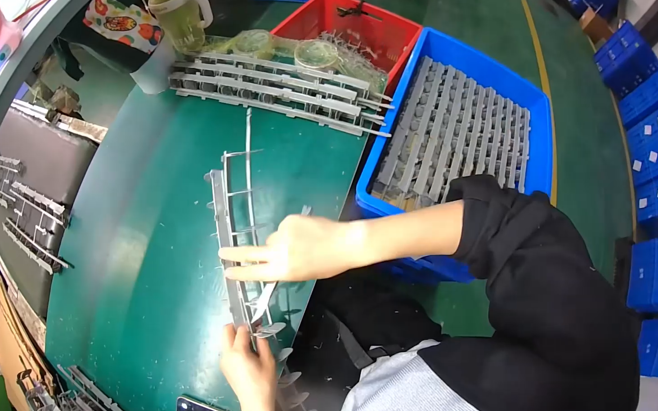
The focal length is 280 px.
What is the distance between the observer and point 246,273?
0.899ft

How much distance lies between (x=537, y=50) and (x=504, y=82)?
6.839 feet

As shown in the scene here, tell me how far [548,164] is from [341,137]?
1.636 ft

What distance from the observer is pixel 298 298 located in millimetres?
426

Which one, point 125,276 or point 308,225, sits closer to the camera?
point 308,225

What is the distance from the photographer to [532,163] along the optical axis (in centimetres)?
56.6

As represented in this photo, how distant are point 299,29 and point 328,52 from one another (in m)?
0.848

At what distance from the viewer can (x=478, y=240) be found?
26.9 cm

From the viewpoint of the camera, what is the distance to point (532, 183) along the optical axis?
53.4 centimetres

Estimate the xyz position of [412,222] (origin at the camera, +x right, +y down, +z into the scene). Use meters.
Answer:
(0.089, 0.018, 0.284)

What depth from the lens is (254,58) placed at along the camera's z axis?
48.8cm

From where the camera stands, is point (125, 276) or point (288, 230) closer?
point (288, 230)

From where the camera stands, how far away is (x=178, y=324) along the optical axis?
398 millimetres

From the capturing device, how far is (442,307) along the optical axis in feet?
3.769

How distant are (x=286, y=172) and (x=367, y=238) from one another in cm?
24.4

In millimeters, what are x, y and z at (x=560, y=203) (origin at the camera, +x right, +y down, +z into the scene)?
(1421, -21, 1248)

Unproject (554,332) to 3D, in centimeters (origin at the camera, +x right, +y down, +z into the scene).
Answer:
(18.0, 10.0, 14.7)

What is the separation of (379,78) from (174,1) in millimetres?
477

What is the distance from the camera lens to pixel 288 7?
1656 mm

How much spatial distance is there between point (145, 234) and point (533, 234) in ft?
1.949
